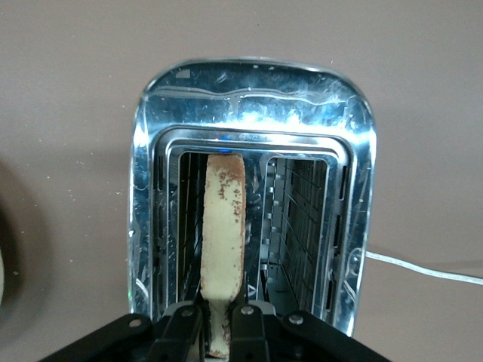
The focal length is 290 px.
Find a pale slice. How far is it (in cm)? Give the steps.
Position in the image: (224, 226)
Edge pixels: (201, 255), (243, 257)
Size in the image = √((243 - 201)² + (257 - 255)²) = 42 px
Real size ≈ 1.9 cm
Depth = focal length · real size / size in the image = 290 · 1.9 / 42 = 13.1 cm
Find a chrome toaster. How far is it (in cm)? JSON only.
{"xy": [248, 83], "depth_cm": 16.3}
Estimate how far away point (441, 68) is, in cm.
33.5
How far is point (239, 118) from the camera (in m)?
0.17
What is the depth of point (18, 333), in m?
0.38
